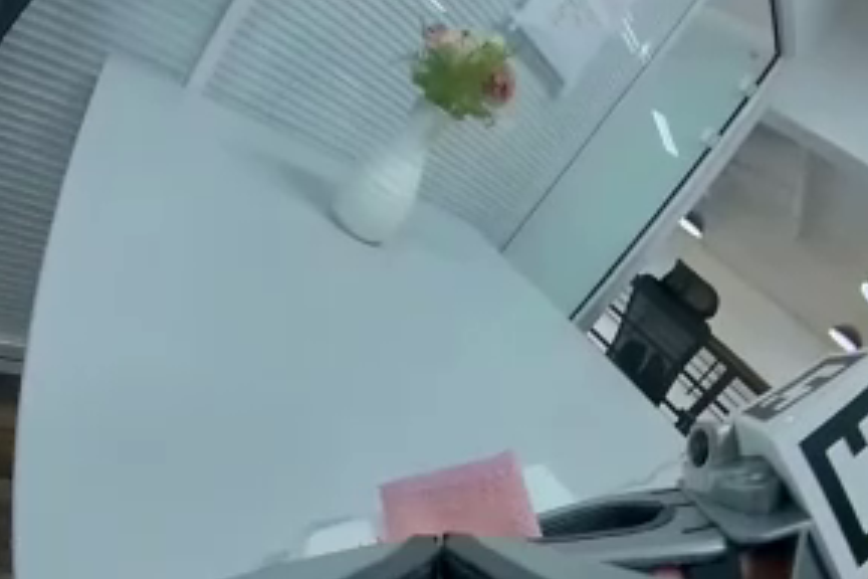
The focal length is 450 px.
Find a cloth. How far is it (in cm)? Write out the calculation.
Position in the image: (459, 496)
Edges: (380, 499), (527, 495)
Span in the image = √((527 − 380)² + (499 − 495)²) = 147 px
Physical span ≈ 6.4 cm
Distance = focal length × physical span ÷ span in the image = 450 × 6.4 ÷ 147 = 19.6 cm
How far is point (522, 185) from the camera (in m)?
1.500
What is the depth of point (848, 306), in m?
3.740
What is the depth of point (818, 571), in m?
0.111
